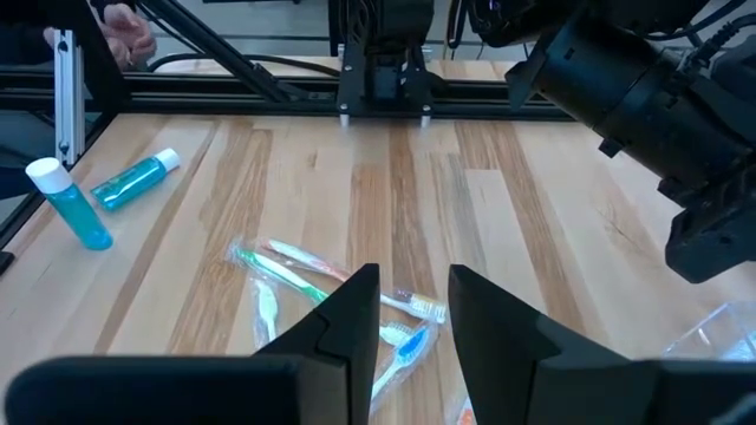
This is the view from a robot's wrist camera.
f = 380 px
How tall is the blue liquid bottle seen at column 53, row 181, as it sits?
8.9 cm.
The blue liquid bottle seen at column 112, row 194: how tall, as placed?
2.0 cm.
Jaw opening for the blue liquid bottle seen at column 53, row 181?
2.5 cm.
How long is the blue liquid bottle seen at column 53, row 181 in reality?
9.3 cm.
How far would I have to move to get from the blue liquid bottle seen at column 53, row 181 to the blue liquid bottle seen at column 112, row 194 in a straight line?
8.1 cm.
